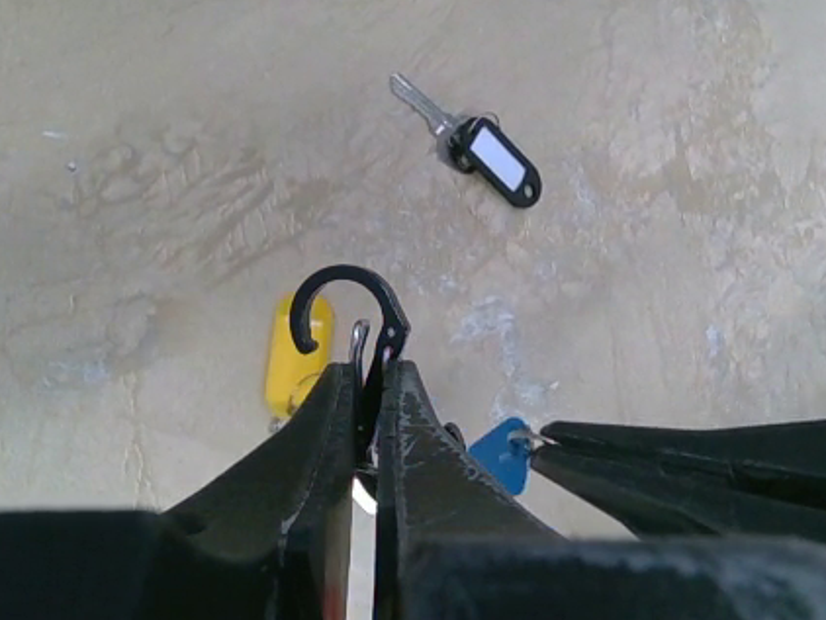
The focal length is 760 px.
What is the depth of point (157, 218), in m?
0.276
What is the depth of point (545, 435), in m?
0.197
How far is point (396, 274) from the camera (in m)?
0.311
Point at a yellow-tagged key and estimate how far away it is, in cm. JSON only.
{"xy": [294, 372], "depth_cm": 28.3}
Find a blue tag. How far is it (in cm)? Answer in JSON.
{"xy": [507, 458], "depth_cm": 20.1}
